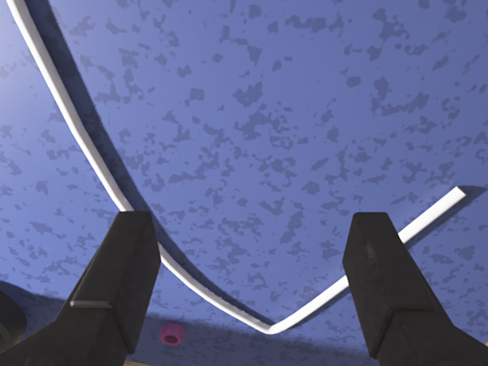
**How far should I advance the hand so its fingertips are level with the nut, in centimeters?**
6.9 cm

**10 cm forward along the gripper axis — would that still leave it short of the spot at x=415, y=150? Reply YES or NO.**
NO

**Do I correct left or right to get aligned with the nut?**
left

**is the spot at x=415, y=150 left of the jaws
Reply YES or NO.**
NO

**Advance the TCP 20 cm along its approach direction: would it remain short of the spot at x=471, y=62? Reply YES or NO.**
NO

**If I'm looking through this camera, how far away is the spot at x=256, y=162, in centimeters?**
16.6 cm

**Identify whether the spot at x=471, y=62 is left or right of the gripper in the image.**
right

